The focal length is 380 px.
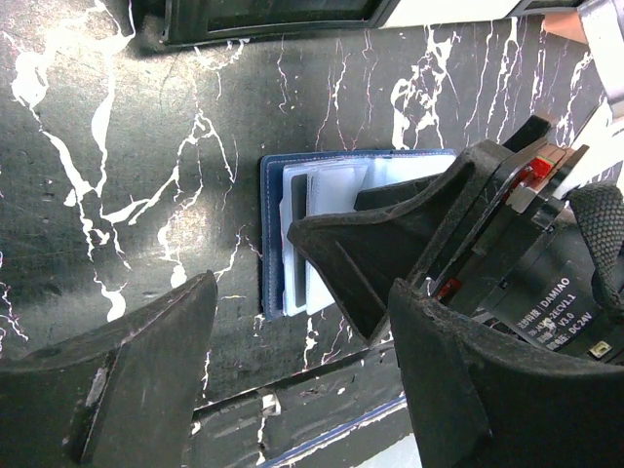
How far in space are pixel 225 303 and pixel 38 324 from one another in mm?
94

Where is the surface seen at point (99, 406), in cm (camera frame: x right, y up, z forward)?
(-3.7, -3.0, 6.7)

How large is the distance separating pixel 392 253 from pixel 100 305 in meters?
0.14

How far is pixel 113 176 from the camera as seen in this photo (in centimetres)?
17.6

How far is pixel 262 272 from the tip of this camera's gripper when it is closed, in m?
0.10

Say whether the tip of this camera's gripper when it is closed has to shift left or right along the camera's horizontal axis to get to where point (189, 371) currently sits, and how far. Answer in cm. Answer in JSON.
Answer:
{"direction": "left", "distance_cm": 3.4}

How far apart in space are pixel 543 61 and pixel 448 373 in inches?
15.96

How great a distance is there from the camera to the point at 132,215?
0.19 m

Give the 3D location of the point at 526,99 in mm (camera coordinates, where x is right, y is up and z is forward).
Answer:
(219, 135, 373)

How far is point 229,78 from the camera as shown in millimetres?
196

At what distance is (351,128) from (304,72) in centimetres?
5.0

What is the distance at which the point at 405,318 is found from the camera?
0.405 ft

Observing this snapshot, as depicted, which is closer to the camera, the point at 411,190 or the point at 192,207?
the point at 192,207

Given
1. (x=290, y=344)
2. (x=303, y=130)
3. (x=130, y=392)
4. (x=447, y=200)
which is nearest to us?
(x=130, y=392)

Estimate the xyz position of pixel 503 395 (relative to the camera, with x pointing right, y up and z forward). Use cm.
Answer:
(3.3, -2.6, 6.2)

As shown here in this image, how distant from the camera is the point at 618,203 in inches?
5.83

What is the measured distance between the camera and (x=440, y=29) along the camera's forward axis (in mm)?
276

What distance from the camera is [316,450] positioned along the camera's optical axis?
1.047ft

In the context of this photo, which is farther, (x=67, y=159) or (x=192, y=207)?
(x=192, y=207)

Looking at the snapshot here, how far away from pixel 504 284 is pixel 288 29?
0.15 m

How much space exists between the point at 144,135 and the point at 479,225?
152 millimetres

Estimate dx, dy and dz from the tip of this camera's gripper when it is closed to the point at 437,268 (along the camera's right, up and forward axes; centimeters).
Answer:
(5.5, 0.6, 0.6)

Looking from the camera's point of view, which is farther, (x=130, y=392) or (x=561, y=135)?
(x=561, y=135)

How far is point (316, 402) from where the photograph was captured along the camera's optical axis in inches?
12.16

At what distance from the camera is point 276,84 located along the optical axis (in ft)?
0.70

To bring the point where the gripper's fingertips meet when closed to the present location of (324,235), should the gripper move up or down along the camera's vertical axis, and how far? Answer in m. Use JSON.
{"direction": "up", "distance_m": 0.020}

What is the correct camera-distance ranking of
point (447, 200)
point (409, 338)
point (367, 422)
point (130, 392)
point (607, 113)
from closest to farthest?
point (130, 392) → point (409, 338) → point (447, 200) → point (367, 422) → point (607, 113)
